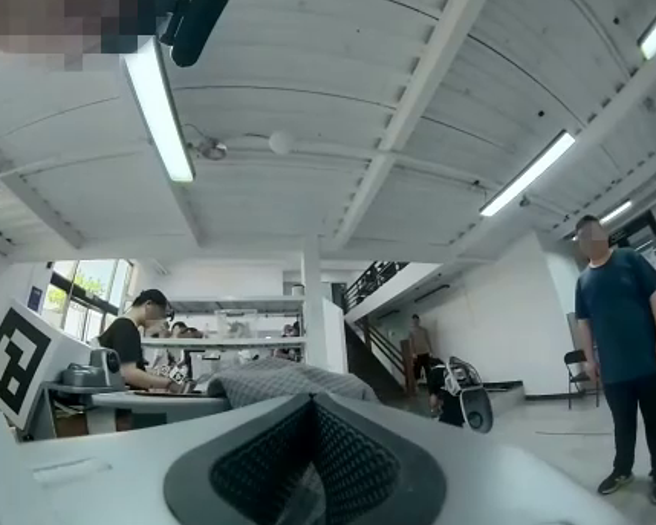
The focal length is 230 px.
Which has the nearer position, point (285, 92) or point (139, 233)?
point (285, 92)

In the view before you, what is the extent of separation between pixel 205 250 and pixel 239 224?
0.59m

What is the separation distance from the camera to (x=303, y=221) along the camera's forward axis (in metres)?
2.94

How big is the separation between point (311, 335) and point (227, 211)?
5.807 feet

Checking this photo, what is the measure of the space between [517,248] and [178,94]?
515.3 cm

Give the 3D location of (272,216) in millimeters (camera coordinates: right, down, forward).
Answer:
(-671, -570, 2780)

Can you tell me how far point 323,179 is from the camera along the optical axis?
2340 mm

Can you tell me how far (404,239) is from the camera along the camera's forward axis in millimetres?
3602

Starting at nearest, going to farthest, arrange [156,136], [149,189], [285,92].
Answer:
1. [156,136]
2. [285,92]
3. [149,189]

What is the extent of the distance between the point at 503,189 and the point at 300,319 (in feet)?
8.90

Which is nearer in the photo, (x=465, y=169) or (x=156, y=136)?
(x=156, y=136)

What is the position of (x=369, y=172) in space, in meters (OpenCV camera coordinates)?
(0.408, -0.891, 2.213)

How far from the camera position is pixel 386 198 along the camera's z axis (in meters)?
2.68

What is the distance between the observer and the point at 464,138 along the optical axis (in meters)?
1.92

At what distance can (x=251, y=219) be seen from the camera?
9.119 ft

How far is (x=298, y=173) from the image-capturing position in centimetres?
222.9

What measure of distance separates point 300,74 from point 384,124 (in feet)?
2.64

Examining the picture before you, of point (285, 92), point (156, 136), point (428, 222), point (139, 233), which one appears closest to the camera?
point (156, 136)

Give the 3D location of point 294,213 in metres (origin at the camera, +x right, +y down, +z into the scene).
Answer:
(-0.406, -0.600, 2.781)

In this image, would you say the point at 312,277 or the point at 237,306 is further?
the point at 312,277

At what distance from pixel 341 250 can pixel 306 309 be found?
1.13 metres

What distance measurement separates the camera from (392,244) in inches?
145.26

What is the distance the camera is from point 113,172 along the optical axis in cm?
167.3
